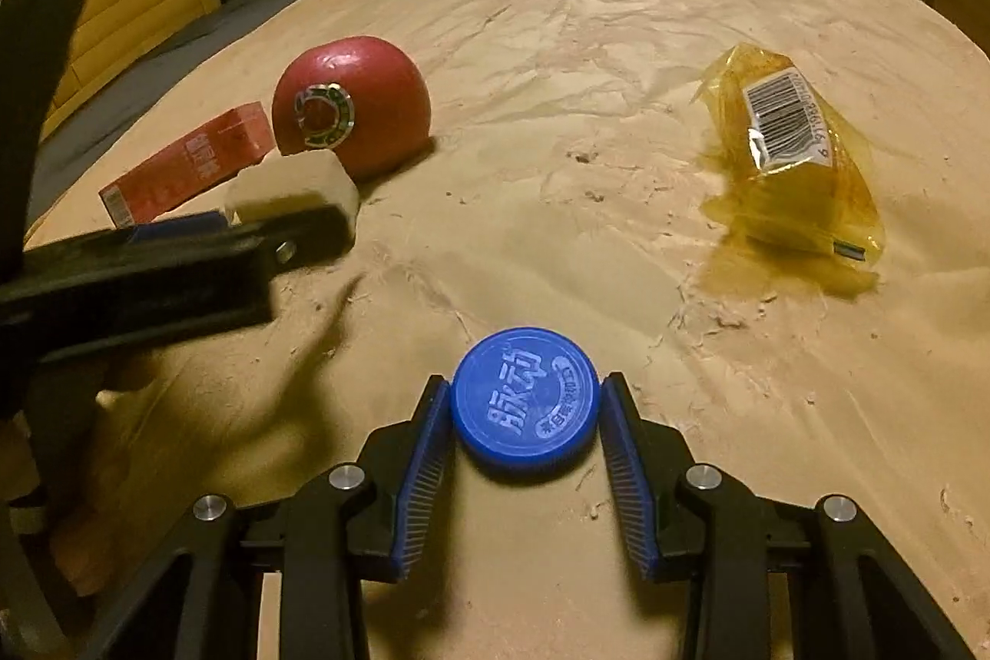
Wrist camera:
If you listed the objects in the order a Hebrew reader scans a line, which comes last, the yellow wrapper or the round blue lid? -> the round blue lid
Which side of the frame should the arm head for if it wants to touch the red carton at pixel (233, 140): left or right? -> left
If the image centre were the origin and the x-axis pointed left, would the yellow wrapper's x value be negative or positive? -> negative
